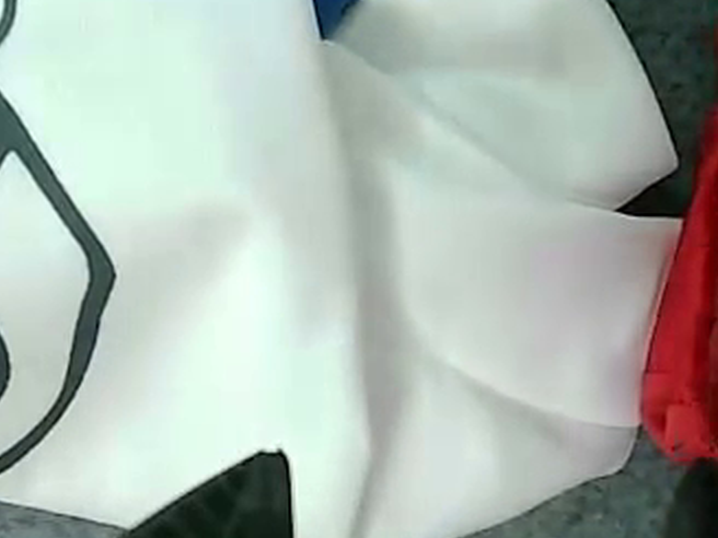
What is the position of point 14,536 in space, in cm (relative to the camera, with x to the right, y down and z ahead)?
(-8.4, 6.5, 23.7)

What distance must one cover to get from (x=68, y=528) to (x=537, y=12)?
0.161m

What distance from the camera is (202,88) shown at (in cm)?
15.9

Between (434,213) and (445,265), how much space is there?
1.1cm

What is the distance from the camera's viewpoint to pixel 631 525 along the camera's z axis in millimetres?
236

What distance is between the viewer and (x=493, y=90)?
0.672 feet

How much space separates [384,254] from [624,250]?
5.4 cm

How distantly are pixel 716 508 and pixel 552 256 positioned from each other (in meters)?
0.086

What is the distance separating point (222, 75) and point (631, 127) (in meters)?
0.090

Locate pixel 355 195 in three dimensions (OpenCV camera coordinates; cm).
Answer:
(-0.1, -1.3, 17.7)

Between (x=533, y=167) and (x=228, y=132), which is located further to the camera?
(x=533, y=167)

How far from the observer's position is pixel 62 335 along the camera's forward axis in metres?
0.165

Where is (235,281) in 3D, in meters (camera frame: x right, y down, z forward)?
(-0.021, 0.002, 0.167)

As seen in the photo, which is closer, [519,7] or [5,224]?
[5,224]

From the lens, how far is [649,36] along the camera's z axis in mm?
216

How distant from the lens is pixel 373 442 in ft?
0.605

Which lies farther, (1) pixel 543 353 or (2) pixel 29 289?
(1) pixel 543 353

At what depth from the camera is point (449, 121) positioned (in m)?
0.199

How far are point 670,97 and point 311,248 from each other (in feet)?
0.316

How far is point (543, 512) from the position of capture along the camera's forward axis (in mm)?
235

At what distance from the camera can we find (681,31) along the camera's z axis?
215 millimetres
